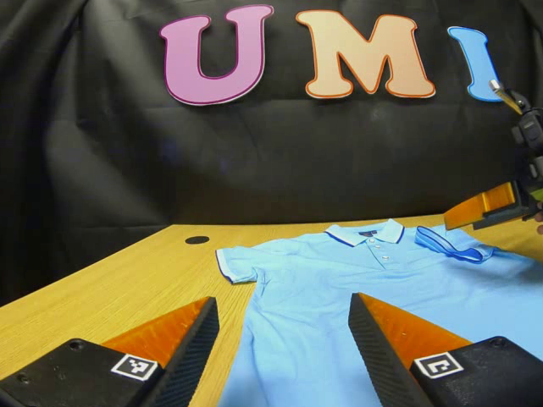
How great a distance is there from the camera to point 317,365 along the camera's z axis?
0.181m

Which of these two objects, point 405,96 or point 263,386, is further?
point 405,96

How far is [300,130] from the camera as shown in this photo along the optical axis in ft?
1.993

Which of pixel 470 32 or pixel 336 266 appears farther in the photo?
pixel 470 32

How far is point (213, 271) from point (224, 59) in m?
0.555

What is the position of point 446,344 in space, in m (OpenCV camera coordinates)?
(0.071, 0.068, 0.080)

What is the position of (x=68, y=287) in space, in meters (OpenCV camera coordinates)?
(-0.322, 0.156, 0.320)

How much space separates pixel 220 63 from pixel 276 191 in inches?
15.47

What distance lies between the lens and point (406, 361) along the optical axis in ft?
0.248

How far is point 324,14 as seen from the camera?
1.737 ft

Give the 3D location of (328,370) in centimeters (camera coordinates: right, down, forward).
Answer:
(4.2, 15.0, 17.2)

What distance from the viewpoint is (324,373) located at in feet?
0.553

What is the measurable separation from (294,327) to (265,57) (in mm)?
637

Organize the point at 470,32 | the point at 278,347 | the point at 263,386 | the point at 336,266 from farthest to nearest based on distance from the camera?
the point at 470,32 > the point at 336,266 > the point at 278,347 > the point at 263,386

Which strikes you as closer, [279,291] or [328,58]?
[279,291]

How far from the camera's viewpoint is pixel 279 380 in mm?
166

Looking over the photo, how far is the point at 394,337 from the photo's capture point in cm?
9.6

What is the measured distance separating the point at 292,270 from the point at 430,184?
1.513 ft

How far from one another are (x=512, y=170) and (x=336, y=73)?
1.934ft

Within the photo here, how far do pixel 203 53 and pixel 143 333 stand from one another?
2.312ft

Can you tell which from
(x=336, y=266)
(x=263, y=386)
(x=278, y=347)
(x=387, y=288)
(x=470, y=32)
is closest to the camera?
(x=263, y=386)

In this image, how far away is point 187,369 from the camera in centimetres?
8.8

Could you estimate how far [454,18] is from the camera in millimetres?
476
